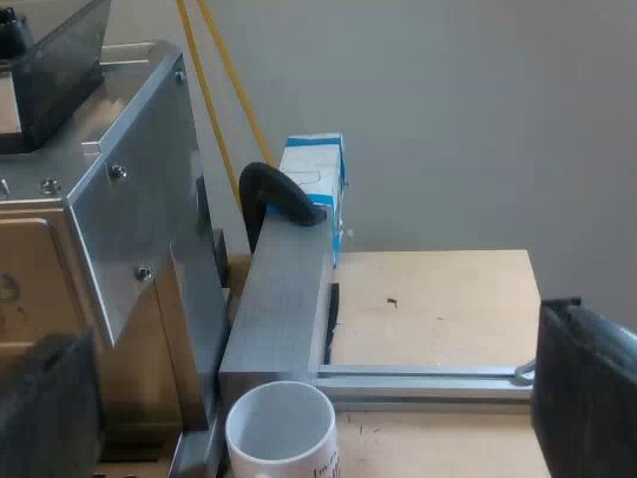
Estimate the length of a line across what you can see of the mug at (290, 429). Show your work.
Real span ≈ 8.1 cm
Edges: (225, 429), (336, 429)
Apparent span = 336 - 225 = 111 px
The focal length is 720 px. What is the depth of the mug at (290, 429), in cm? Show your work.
Depth = focal length × real span / apparent span = 720 × 8.1 / 111 = 52.5 cm
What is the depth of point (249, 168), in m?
0.86
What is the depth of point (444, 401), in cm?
63.7
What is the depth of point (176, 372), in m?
0.57
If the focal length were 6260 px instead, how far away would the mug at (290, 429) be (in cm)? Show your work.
Depth = focal length × real span / apparent span = 6260 × 8.1 / 111 = 456.8 cm
